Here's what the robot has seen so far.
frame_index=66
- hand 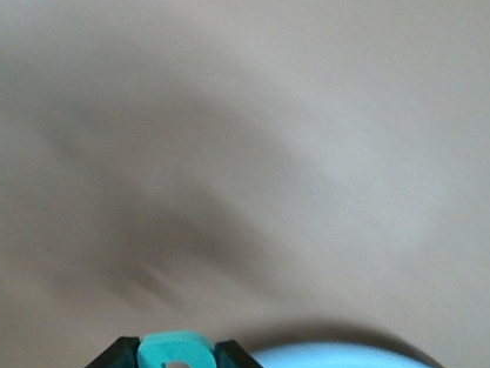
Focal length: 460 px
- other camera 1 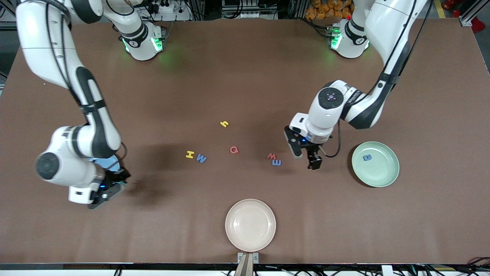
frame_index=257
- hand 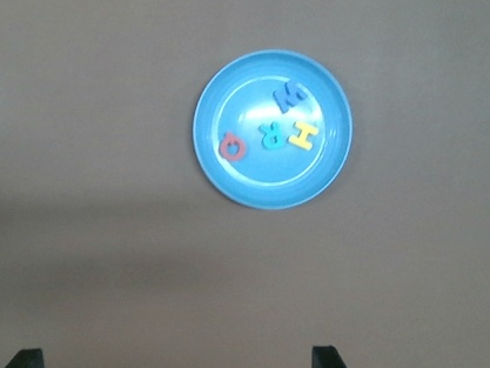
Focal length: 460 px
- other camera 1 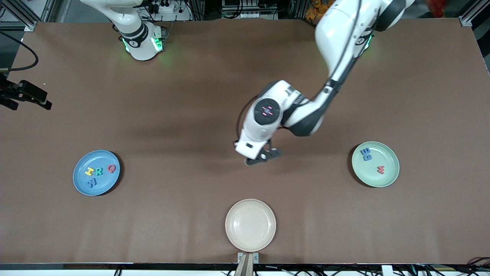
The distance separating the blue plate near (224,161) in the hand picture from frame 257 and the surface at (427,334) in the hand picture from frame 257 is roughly 358 mm.
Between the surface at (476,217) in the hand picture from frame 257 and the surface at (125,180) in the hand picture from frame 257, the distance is 462 mm.
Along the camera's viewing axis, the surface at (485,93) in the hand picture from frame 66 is 212 mm out.
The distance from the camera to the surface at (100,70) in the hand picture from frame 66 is 209 mm.
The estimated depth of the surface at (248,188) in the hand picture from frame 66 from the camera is 216 mm.
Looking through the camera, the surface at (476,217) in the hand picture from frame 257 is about 614 mm away.
